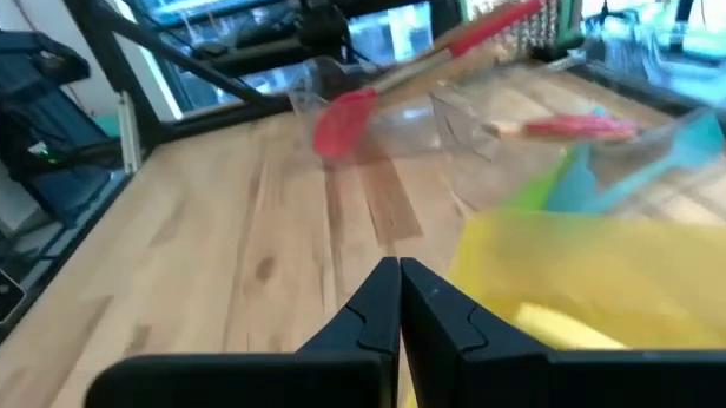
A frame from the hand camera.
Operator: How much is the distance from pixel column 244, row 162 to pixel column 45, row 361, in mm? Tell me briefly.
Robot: About 323 millimeters apart.
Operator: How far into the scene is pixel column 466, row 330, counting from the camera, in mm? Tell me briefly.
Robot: I'd estimate 63 millimeters.
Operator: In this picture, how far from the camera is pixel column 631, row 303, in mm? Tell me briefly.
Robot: 240 millimeters or so.
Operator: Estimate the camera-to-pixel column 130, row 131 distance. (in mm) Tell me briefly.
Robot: Estimated at 667 millimeters.
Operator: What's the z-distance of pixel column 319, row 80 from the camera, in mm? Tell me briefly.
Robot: Its depth is about 553 millimeters.
